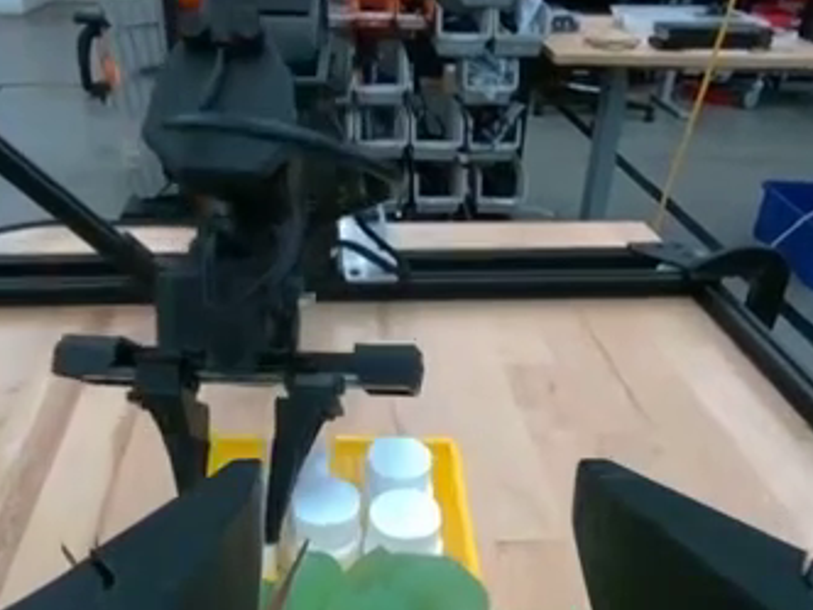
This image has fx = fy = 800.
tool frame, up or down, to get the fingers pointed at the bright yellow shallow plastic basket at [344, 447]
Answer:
Down.
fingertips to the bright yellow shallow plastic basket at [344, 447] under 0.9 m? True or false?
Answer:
True.
